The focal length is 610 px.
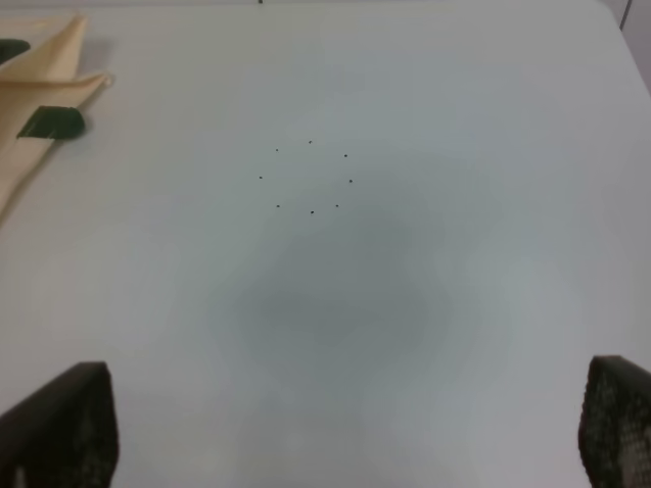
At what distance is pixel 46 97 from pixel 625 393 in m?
0.614

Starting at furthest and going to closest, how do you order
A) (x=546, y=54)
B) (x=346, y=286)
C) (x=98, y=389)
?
(x=546, y=54) → (x=346, y=286) → (x=98, y=389)

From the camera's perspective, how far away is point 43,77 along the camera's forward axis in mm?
616

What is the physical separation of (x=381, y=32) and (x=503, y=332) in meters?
0.367

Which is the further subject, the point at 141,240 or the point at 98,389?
the point at 141,240

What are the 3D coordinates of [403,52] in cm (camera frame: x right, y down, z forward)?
(7.7, -19.1, 61.9)

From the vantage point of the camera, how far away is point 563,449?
361 millimetres

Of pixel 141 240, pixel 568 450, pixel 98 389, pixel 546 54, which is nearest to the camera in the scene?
pixel 98 389

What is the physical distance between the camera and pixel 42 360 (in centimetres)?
41.8

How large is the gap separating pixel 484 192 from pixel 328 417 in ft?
0.738

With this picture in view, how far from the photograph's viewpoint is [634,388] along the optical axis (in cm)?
10.2

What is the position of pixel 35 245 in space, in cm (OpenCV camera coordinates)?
(-22.7, 0.1, 48.5)

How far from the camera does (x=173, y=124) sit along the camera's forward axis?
0.570 m

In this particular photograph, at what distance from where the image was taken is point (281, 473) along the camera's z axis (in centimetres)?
36.0

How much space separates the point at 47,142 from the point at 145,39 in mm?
172

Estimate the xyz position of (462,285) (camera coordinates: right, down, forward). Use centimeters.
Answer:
(9.7, 2.9, 43.8)

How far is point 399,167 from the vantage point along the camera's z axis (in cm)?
51.7

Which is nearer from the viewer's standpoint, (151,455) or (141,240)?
(151,455)

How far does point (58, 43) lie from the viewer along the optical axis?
627 mm

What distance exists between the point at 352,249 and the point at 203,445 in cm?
17.6

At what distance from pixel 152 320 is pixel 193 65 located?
30.1 cm

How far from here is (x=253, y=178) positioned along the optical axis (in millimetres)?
520

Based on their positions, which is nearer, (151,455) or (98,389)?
(98,389)
